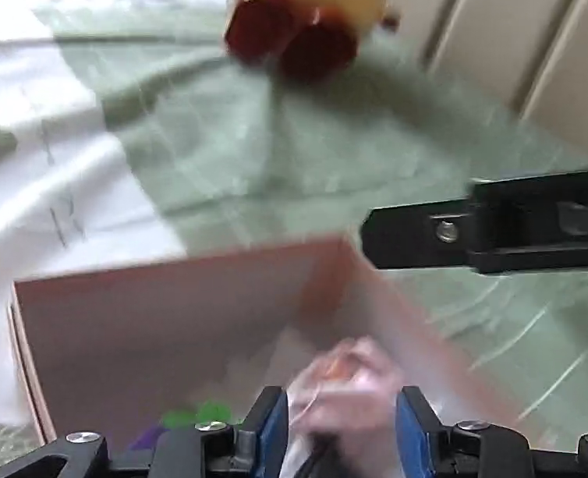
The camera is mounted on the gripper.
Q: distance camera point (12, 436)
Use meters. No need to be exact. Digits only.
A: 0.25
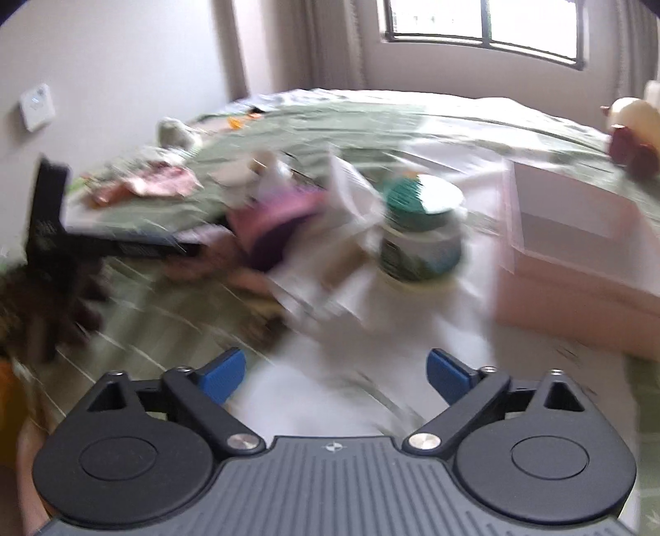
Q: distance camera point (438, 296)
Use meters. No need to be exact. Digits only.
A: 0.25
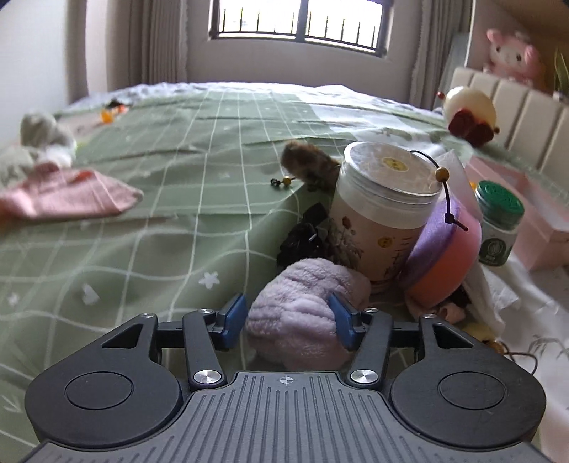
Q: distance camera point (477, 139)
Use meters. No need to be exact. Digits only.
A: 0.69
